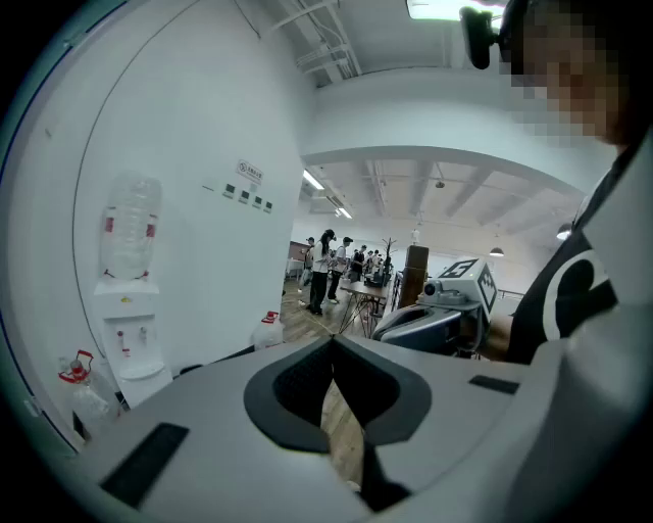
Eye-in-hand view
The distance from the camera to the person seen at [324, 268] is 9.7 feet.
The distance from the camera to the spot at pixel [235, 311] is 3.9 feet.
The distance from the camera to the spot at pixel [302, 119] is 4.6 feet.
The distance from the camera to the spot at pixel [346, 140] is 4.5 feet.
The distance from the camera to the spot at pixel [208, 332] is 3.1 feet.
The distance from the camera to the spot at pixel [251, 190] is 3.7 feet.
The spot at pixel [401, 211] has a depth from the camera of 15.9 feet.
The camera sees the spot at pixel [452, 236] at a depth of 14.0 feet.
